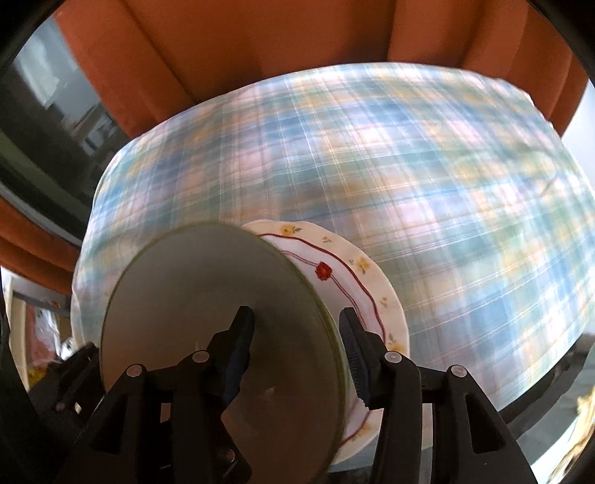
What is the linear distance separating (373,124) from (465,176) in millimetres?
145

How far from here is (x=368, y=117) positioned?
280 millimetres

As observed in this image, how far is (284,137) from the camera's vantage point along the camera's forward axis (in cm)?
28.5

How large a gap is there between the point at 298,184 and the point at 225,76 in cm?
32.4

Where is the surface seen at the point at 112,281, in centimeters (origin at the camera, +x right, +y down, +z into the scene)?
(-26.1, 3.7, 25.0)

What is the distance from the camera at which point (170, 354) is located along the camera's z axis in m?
0.113

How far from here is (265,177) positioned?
0.858 ft

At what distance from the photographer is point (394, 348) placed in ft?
0.450

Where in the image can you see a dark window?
[48, 112]

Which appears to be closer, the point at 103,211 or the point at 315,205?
the point at 315,205

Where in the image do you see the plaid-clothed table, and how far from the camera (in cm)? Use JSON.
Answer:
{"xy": [428, 179], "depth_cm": 22.8}

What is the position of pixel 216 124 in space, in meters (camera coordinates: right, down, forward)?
(-0.133, -0.220, 0.327)

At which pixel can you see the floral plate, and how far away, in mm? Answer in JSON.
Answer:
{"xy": [357, 283], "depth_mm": 151}

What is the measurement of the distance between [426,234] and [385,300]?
0.339ft

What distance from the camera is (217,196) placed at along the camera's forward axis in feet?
0.867

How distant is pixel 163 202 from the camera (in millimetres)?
281

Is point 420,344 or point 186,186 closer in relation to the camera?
point 420,344

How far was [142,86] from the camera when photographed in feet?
0.929

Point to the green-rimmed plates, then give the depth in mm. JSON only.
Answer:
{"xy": [208, 317], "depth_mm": 117}

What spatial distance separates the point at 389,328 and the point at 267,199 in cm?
18.2

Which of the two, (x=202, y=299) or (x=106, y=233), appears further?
(x=106, y=233)
